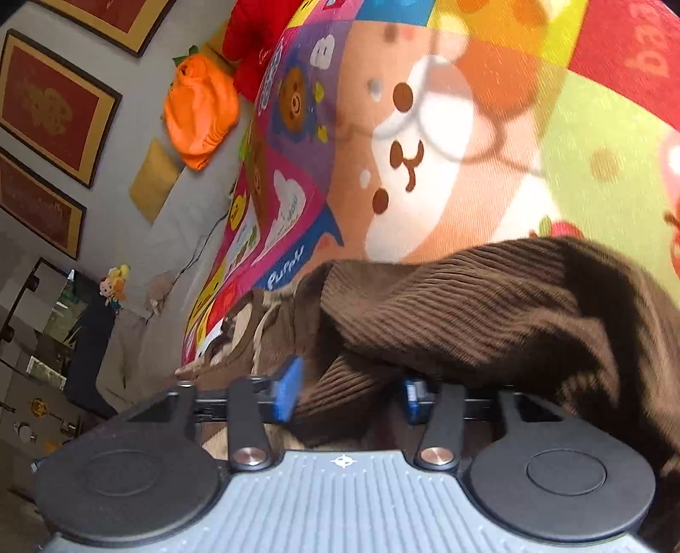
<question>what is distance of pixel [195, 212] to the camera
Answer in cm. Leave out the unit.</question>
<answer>121.7</answer>
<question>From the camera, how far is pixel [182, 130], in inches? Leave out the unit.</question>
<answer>38.4</answer>
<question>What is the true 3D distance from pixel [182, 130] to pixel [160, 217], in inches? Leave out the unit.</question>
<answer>20.0</answer>
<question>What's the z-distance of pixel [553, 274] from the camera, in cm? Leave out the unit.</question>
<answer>7.8</answer>
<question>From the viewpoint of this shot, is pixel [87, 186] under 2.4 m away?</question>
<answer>yes</answer>
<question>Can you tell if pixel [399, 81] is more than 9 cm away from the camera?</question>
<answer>yes</answer>
